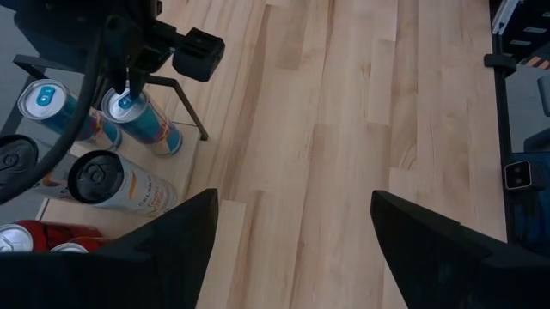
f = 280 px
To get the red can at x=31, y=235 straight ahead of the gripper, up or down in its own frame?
down
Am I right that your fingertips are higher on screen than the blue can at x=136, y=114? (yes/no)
no
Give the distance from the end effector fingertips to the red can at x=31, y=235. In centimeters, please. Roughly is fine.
32cm
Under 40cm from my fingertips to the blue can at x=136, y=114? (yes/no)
yes
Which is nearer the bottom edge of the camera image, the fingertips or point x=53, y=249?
point x=53, y=249
